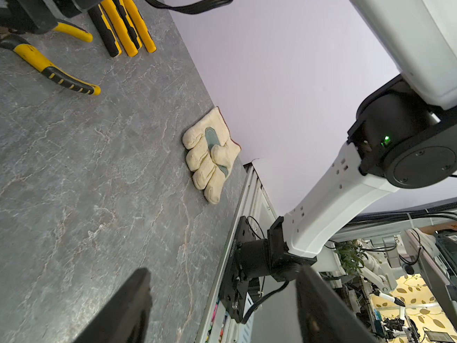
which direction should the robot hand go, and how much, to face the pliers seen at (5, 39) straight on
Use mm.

201 to the left / 72 up

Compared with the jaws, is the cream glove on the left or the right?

left

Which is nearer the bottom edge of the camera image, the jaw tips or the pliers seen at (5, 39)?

the jaw tips

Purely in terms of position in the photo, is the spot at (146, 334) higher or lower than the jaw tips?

lower

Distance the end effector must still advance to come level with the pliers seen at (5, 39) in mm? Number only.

177

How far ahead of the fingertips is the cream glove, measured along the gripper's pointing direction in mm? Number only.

396

